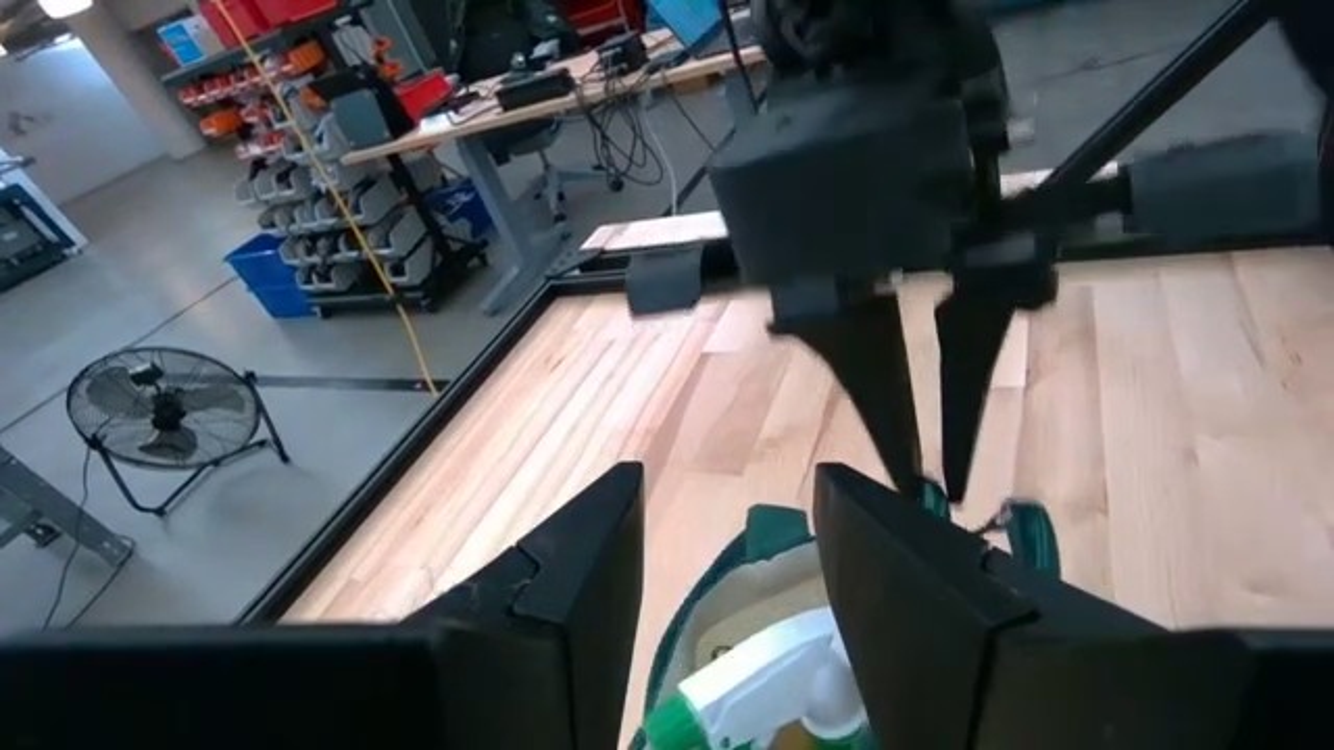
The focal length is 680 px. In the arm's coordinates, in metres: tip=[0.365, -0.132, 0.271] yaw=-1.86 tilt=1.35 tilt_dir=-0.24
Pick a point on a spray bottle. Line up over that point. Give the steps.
Spray bottle: pixel (772, 688)
Spot straight below the gripper: below the image
Error right in the image ≈ -0.009 m
Error up in the image ≈ 0.047 m
Image right, in the arm's axes = (cos(yaw), sin(yaw)) = (cos(-1.86), sin(-1.86)) = (-0.285, -0.958)
Image up, in the arm's axes = (-sin(yaw), cos(yaw)) = (0.958, -0.285)
Move = error right * image right + error up * image up = -0.009 * (-0.285, -0.958) + 0.047 * (0.958, -0.285) = (0.048, -0.005) m
New position = tip + move = (0.365, -0.132) + (0.048, -0.005) = (0.413, -0.137) m
Distance to move = sqrt(0.048^2 + (-0.005)^2) = 0.048 m
Lined up to begin with (within 0.02 m)? 0.048 >= 0.02, so no
